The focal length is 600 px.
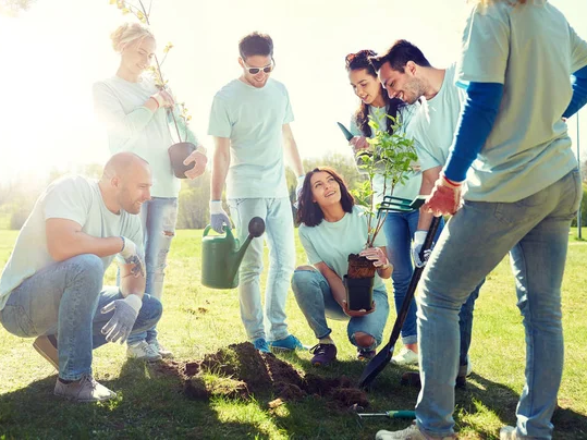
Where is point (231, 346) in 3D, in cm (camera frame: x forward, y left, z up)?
(339, 35, -72)

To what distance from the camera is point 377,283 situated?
3.95 meters

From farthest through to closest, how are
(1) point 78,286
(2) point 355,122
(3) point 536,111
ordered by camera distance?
(2) point 355,122
(1) point 78,286
(3) point 536,111

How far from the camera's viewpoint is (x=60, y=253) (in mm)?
2907

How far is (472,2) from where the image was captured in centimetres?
199

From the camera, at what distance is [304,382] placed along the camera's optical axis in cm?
316

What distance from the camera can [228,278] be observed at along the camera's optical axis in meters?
3.81

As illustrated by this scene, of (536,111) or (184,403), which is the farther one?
(184,403)

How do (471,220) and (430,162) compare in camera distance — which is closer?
(471,220)

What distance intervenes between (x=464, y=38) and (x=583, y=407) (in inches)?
79.7

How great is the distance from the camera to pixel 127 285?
10.8ft

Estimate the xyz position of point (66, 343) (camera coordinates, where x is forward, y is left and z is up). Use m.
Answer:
(2.88, 1.09, -0.60)

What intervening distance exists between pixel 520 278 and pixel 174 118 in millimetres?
2631

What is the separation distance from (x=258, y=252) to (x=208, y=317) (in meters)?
1.58

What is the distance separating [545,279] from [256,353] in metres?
1.68

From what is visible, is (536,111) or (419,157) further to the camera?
(419,157)

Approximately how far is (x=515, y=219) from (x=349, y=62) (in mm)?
1960

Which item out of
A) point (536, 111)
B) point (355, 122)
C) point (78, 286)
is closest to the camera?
point (536, 111)

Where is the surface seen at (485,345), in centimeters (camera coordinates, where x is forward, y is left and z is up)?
(450, -144, -95)

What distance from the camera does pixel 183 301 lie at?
254 inches

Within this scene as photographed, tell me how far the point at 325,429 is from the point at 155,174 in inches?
80.3

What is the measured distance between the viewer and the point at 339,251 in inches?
155

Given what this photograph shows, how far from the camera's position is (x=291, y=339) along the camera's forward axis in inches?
164
